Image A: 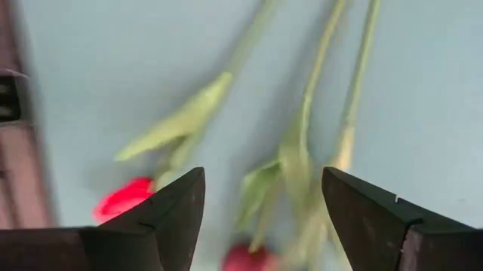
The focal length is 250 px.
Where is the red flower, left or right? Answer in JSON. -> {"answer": "left"}
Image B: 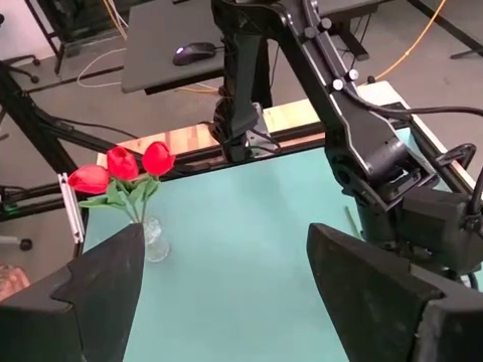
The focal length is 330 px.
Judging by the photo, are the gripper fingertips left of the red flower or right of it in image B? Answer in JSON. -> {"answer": "right"}
